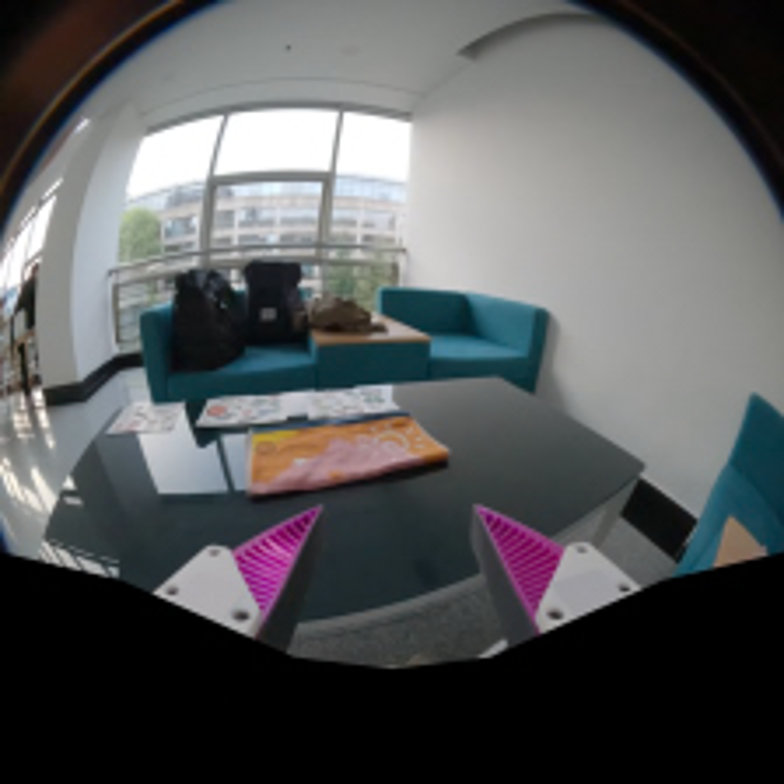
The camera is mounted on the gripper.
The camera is 0.318 m above the tabletop.
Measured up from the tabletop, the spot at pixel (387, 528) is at 0.000 m.
